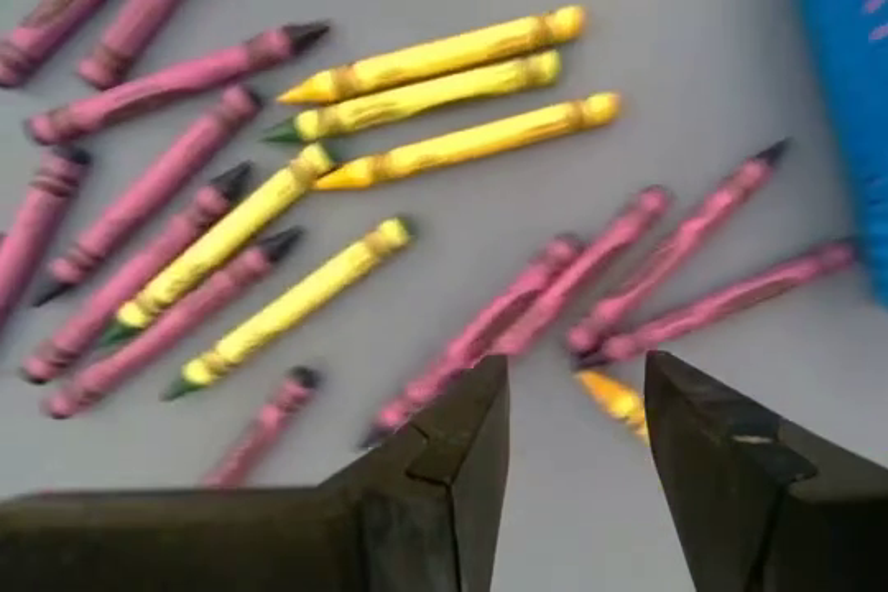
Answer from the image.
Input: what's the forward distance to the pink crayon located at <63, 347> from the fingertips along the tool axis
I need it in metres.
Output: Around 0.048m to go.
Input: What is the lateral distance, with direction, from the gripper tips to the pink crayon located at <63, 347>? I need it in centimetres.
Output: 14.9cm to the left or so.
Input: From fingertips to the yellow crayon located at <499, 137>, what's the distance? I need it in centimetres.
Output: roughly 8.3cm
